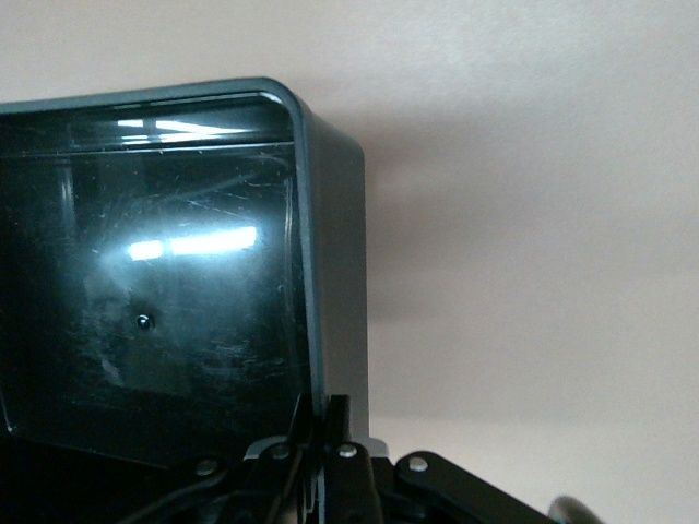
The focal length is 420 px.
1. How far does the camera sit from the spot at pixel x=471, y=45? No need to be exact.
approximately 9 inches
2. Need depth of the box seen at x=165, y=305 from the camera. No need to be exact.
approximately 12 inches
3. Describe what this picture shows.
An empty black bin with rounded corners sits on a plain pale surface, with a black gripper at its near edge and bright lights reflected inside it.
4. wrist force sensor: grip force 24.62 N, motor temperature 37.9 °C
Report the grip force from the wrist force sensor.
The grip force is 24.62 N.
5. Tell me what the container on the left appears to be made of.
It appears to be made of black plastic.
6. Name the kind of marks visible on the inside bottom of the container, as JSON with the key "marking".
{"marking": "scratches and scuffs"}
